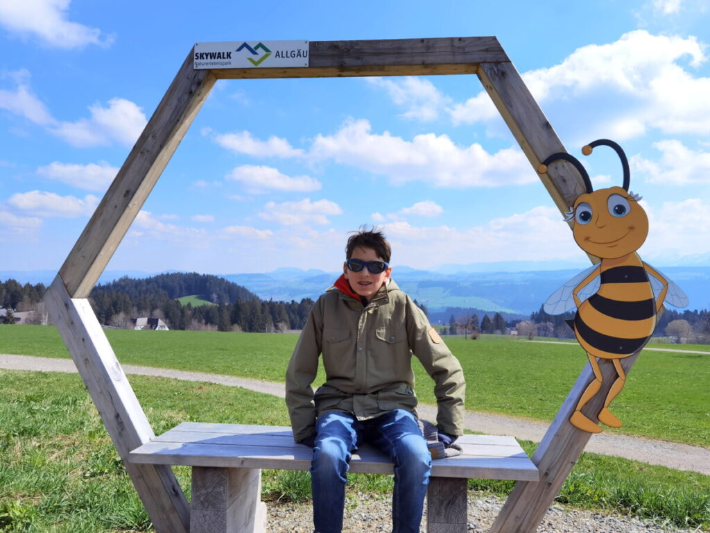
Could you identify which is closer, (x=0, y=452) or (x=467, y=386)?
(x=0, y=452)

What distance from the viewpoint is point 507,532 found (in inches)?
135

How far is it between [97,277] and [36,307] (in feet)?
188

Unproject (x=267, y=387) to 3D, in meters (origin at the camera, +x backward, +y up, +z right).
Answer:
(-17.53, -3.76, -2.71)

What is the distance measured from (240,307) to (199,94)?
54620 millimetres

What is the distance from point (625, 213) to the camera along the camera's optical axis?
3.18m

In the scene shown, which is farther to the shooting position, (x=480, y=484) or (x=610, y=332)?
(x=480, y=484)

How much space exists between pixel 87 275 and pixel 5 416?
3773 millimetres

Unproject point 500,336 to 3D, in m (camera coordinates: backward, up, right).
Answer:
(-68.75, -8.50, 17.72)

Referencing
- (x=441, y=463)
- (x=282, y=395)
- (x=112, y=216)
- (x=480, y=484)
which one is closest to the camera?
(x=441, y=463)

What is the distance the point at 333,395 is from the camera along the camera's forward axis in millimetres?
3318

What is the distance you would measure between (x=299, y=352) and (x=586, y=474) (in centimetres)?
335

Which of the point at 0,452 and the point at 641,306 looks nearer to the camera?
the point at 641,306

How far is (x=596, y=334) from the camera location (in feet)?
10.6

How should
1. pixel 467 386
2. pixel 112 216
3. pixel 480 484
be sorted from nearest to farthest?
pixel 112 216, pixel 480 484, pixel 467 386

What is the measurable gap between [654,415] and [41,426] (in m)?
16.8

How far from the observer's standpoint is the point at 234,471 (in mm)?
3271

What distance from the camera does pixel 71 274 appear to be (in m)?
3.59

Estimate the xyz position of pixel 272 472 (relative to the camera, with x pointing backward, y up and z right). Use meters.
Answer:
(-4.97, -1.82, -0.72)

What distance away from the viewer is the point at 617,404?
1958cm

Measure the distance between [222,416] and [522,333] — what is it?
2470 inches

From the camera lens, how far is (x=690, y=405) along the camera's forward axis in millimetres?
19609

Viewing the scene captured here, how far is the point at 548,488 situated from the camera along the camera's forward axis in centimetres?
330
